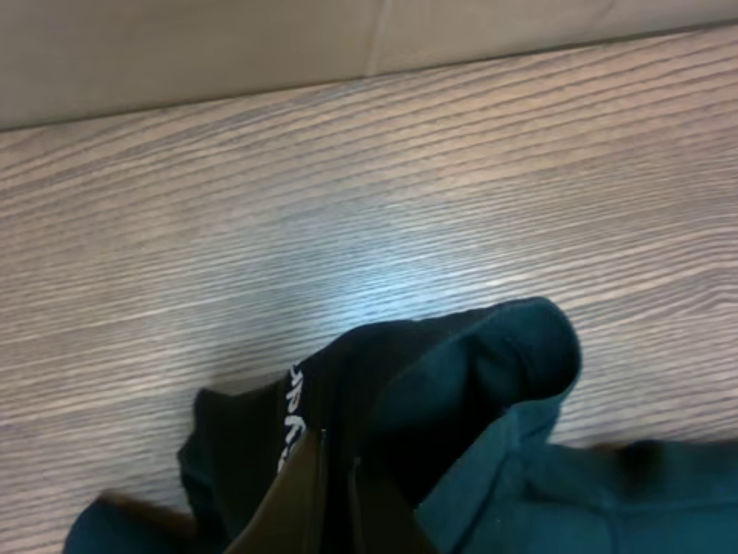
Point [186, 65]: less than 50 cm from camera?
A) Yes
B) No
A)
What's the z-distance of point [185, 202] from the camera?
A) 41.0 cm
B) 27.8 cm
B)
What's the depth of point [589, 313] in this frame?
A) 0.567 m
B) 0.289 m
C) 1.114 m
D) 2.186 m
B)
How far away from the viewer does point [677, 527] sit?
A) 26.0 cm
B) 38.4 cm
A)
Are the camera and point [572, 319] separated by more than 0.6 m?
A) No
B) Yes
A)
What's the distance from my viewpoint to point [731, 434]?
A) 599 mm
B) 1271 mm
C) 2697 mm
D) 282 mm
D)
